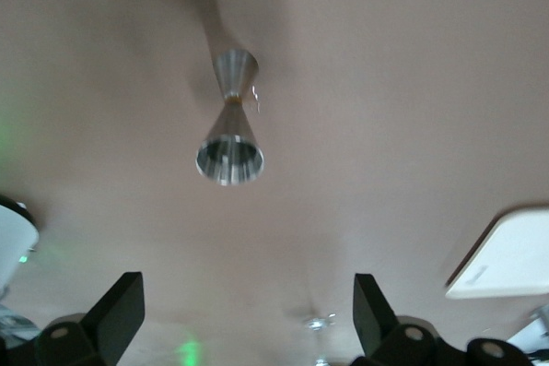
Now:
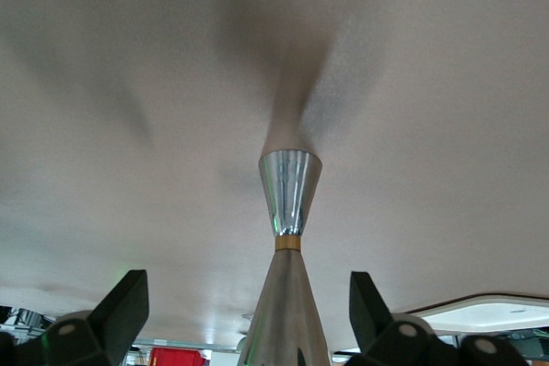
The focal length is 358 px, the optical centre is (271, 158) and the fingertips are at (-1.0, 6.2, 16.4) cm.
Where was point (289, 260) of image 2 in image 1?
[232, 107]
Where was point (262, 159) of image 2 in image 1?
[214, 63]
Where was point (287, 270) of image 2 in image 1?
[228, 109]
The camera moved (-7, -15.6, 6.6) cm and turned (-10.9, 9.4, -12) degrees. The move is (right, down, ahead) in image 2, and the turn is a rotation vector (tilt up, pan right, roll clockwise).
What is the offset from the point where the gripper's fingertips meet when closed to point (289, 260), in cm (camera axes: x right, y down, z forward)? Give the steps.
In image 1: (232, 107)
Lens distortion: small
Without the rotation = (232, 107) rotated by (10.9, -9.4, 12) degrees = (188, 18)
Shift in y = 18 − 260 = -242 px
Pixels from centre = 18 − 158 = -140 px
Depth = (focal length × move down − pixels from centre × move ahead) / shift = (358 × (-15.6) − (-140) × 6.6) / (-242) = (-5584.8 − (-924)) / (-242) = -4660.8 / (-242) = 19.3 cm
Right of the camera = (x − centre x) × depth / focal length = (289 − 271) × 19.3 / 358 = 1.0 cm
Down from the camera = (y − centre y) × depth / focal length = (260 − 158) × 19.3 / 358 = 5.5 cm
Offset = (right, down, depth) − fingertips = (1.0, 5.5, 19.3) − (-1.0, 6.2, 16.4) = (2.0, -0.7, 2.9) cm
Would closing now pinch that exact spot? no
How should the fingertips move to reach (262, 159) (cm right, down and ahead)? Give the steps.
In image 1: (214, 63)
Lens distortion: small
Without the rotation = (214, 63) rotated by (10.9, -9.4, 12) degrees = (176, -38)
Shift in y = -38 − 159 = -197 px
Pixels from centre = -38 − 158 = -196 px
Depth = (focal length × move down − pixels from centre × move ahead) / shift = (358 × (-15.6) − (-196) × 6.6) / (-197) = (-5584.8 − (-1293.6)) / (-197) = -4291.2 / (-197) = 21.8 cm
Right of the camera = (x − centre x) × depth / focal length = (262 − 271) × 21.8 / 358 = -0.5 cm
Down from the camera = (y − centre y) × depth / focal length = (159 − 158) × 21.8 / 358 = 0.1 cm
Offset = (right, down, depth) − fingertips = (-0.5, 0.1, 21.8) − (-1.0, 6.2, 16.4) = (0.5, -6.1, 5.4) cm
Would closing now pinch that exact spot? no
